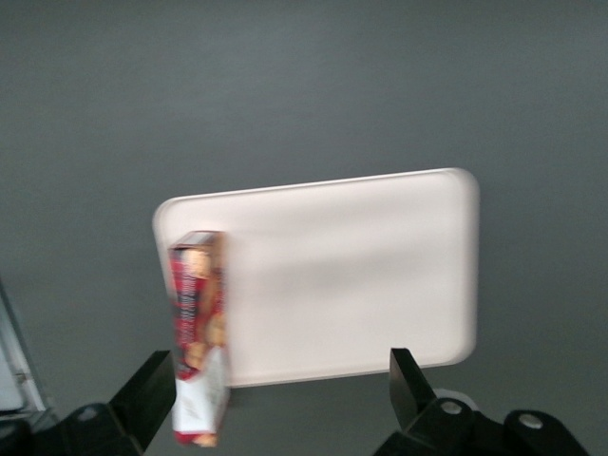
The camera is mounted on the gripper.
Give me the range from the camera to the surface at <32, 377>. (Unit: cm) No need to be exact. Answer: 47
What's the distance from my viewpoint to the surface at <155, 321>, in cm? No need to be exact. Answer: 45
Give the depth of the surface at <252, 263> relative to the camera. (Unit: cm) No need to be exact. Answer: 43
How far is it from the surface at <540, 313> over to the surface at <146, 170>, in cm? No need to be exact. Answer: 50
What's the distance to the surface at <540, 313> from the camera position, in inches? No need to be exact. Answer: 18
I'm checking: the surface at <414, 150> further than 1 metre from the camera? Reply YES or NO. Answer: NO.
